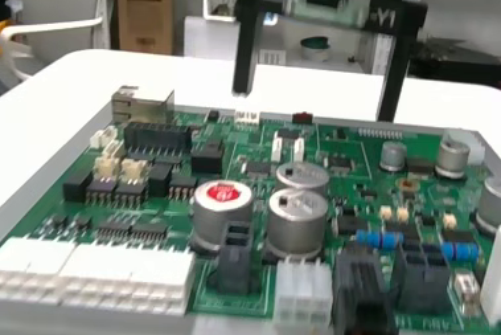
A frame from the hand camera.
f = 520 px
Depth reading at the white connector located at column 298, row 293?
I'd estimate 5.1 inches.
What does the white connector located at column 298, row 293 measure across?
0.6 inches wide.
